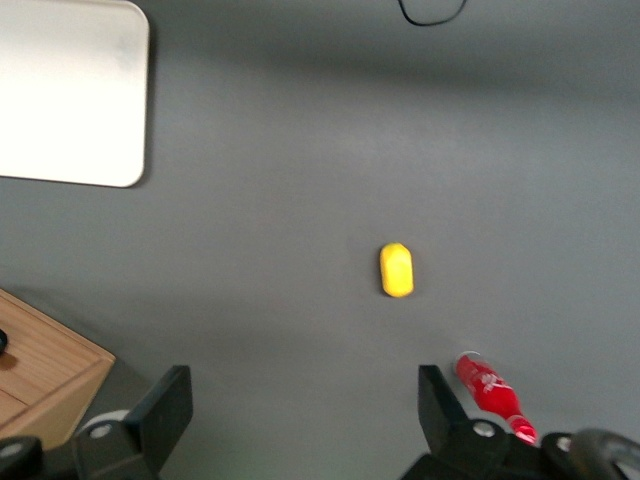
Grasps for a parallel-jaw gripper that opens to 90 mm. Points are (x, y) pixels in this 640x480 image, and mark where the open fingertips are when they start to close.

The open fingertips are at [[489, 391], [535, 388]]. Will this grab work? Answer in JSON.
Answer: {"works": false, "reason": "misses"}

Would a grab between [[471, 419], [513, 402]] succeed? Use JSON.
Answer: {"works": false, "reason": "slips"}

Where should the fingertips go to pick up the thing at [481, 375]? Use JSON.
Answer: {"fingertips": [[496, 429], [520, 395]]}

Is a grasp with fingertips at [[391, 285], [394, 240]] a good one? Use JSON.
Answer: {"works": false, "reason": "finger_hits_object"}

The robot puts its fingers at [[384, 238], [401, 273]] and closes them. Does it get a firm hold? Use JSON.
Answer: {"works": false, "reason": "finger_hits_object"}

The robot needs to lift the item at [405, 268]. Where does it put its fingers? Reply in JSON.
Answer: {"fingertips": [[373, 271], [415, 266]]}

